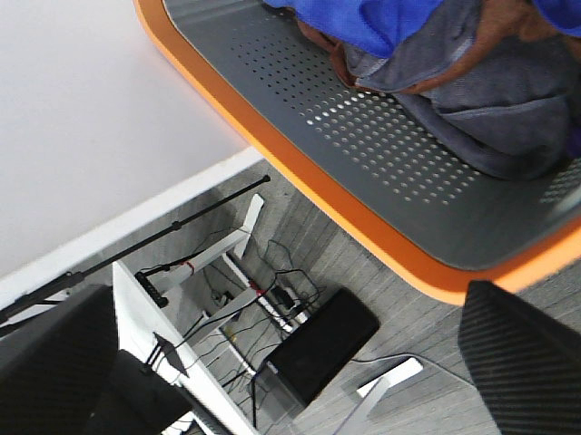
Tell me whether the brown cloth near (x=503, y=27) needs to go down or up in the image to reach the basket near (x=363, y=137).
down

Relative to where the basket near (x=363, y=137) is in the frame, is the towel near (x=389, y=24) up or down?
up

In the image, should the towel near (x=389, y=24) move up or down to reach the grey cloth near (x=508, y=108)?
down

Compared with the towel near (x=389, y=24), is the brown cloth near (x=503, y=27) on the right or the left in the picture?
right

